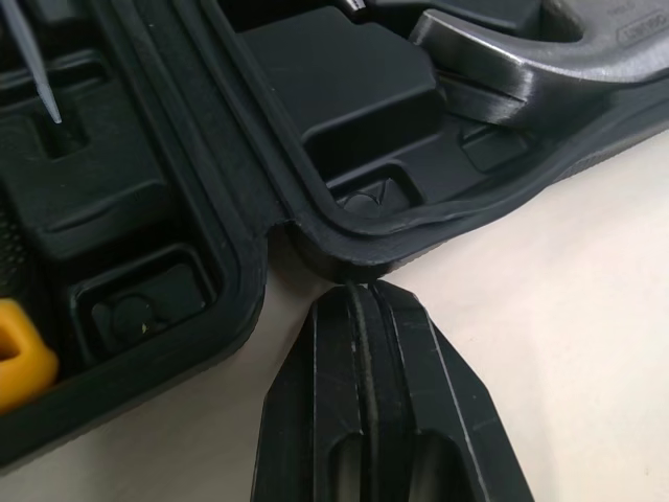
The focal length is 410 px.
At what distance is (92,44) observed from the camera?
0.318 feet

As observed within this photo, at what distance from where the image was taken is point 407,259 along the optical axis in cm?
8.4

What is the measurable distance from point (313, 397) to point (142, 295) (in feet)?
0.156

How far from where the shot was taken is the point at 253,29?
0.318 ft

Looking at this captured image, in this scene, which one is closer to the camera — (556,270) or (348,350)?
(348,350)

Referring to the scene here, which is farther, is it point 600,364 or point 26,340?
point 600,364

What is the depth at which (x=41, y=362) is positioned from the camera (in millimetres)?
69

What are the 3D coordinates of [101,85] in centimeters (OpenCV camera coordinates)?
(-5.3, -3.7, 9.3)

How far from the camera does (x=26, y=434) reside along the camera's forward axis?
6.0 centimetres

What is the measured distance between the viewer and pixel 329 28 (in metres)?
0.100

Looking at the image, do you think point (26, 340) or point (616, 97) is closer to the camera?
point (26, 340)

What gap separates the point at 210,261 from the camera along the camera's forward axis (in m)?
0.078

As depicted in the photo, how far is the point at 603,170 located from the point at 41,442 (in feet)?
0.484

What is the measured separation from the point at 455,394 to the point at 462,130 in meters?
0.071

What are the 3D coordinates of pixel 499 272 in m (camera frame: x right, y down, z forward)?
(0.044, 0.006, 0.109)

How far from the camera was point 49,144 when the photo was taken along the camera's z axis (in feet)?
0.288

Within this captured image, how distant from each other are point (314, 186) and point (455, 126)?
48 mm

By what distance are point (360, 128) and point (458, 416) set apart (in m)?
0.064

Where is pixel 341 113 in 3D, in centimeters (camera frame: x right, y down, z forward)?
(0.2, -3.1, 9.3)

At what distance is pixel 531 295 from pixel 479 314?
1.6 cm

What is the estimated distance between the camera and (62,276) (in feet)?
0.272
